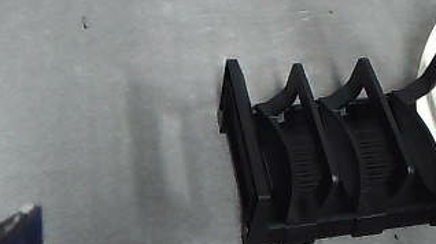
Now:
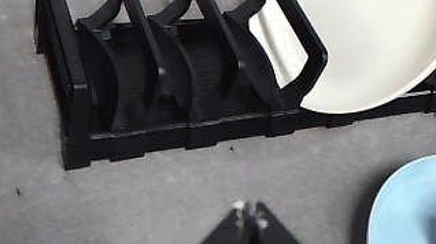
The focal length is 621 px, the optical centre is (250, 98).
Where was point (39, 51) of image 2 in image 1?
[221, 131]
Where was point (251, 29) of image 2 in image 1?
[418, 109]
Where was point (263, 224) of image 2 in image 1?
on the gripper
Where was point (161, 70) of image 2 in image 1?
[334, 177]
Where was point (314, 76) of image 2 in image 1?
out of view
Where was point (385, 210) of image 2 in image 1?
out of view
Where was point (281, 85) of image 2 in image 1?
out of view
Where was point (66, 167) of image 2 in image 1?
out of view
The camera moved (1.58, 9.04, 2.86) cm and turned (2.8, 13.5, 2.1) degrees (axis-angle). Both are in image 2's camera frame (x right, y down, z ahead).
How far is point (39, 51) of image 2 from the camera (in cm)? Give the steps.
In image 1: (221, 131)
Lens distortion: small
Without the rotation = (221, 131) rotated by (-2.8, -13.5, -2.1) degrees = (71, 167)
Shift in y = 167 - 51 = 116 px
Pixels from centre = 167 - 98 = 69 px
Depth = (focal length * move down - pixels from centre * move ahead) / shift = (621 * 9.04 - 69 * 2.86) / 116 = (5613.84 - 197.34) / 116 = 5416.5 / 116 = 46.7 cm
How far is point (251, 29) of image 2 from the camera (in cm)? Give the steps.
In image 1: (418, 109)
Lens distortion: small
Without the rotation = (418, 109) rotated by (-2.8, -13.5, -2.1) degrees = (269, 135)
Shift in y = 135 - 29 = 106 px
Pixels from centre = 135 - 98 = 37 px
Depth = (focal length * move down - pixels from centre * move ahead) / shift = (621 * 9.04 - 37 * 2.86) / 106 = (5613.84 - 105.82) / 106 = 5508.02 / 106 = 52.0 cm
